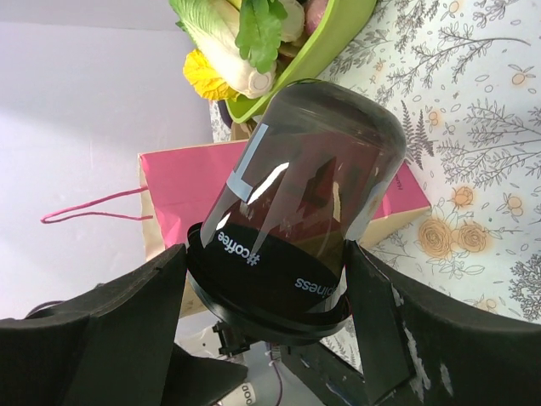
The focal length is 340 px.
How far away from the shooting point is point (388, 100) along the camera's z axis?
37.5 centimetres

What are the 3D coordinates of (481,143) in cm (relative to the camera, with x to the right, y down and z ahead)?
(18.5, -5.2, 29.0)

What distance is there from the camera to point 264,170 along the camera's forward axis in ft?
0.424

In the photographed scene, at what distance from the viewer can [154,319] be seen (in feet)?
0.320

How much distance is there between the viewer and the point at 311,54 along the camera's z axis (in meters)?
0.376

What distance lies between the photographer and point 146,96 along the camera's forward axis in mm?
937

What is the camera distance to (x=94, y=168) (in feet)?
2.936

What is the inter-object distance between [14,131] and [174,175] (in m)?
0.792

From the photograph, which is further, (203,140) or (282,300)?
(203,140)

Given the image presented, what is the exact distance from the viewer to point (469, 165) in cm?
30.3

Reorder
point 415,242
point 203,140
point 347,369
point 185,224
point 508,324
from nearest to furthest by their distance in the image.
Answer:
point 508,324
point 185,224
point 415,242
point 347,369
point 203,140

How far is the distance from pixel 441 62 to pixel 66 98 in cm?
88.6

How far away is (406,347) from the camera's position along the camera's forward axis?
3.03 inches

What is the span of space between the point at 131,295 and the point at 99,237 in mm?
935

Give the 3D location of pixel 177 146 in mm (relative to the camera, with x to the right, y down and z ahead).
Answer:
(-273, -164, 982)

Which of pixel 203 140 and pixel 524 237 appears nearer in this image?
pixel 524 237

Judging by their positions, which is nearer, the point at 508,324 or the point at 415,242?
the point at 508,324

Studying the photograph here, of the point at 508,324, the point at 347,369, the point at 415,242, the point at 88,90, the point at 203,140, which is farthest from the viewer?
the point at 203,140

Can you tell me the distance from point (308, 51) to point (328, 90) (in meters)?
0.265

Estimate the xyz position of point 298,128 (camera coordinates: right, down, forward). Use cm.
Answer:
(1.0, -2.8, 12.7)

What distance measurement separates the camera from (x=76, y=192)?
0.880m

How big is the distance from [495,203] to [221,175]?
9.37 inches

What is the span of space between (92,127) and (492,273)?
93.4cm
